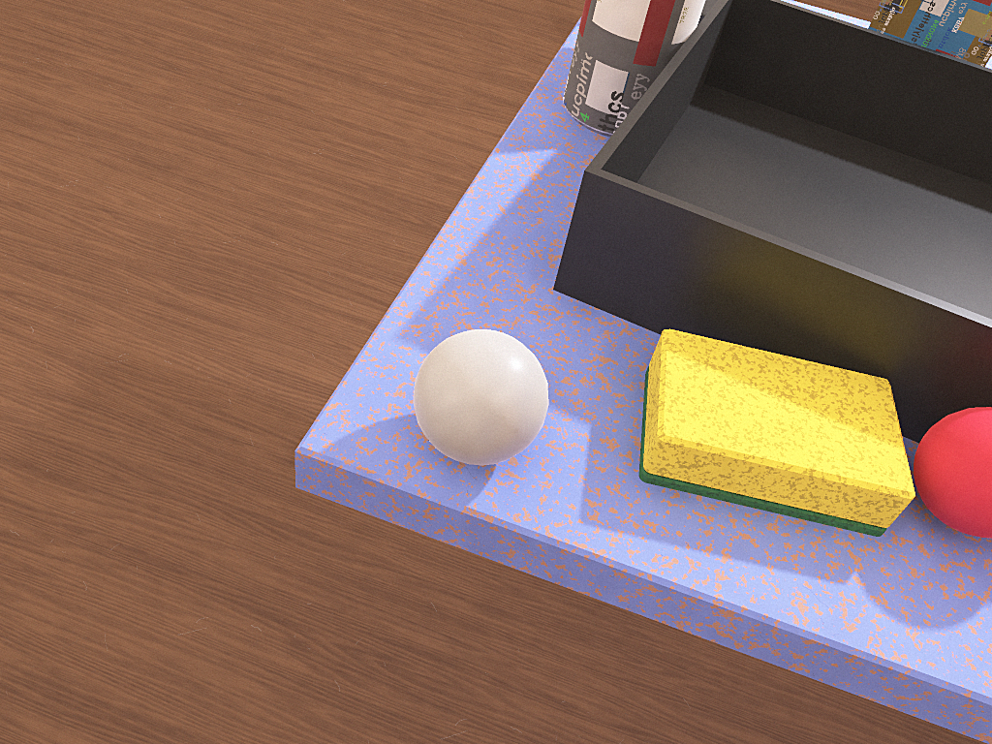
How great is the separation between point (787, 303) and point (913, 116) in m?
0.297

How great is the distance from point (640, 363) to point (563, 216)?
0.123 m

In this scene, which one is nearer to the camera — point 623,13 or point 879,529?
point 879,529

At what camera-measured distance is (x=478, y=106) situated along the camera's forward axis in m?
2.162

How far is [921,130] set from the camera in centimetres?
60.8

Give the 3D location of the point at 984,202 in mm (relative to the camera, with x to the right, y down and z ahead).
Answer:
(340, -117, 591)

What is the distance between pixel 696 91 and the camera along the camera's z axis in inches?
24.78

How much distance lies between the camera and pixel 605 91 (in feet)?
1.824

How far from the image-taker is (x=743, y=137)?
60.3cm

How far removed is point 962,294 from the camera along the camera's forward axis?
0.509 metres

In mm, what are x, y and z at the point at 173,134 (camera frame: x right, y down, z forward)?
(-709, -524, 1872)

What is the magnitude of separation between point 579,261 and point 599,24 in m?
0.189

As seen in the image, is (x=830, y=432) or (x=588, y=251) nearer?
(x=830, y=432)

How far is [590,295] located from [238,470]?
3.166 feet

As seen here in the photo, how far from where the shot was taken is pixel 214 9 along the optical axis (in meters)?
2.308

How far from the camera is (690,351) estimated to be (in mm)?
392

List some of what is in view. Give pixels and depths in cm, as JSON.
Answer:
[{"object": "ball", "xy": [480, 397], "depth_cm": 32.8}]
